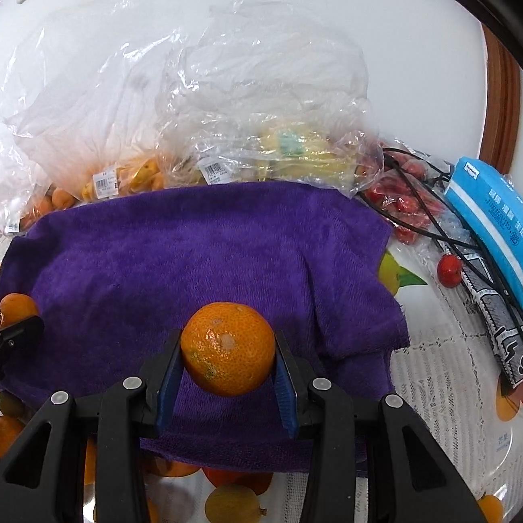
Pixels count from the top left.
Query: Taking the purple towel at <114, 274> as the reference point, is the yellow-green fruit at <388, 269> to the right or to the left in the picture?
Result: right
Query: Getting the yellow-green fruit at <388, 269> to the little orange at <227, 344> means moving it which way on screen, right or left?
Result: left
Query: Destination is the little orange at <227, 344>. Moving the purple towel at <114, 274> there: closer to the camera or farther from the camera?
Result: closer
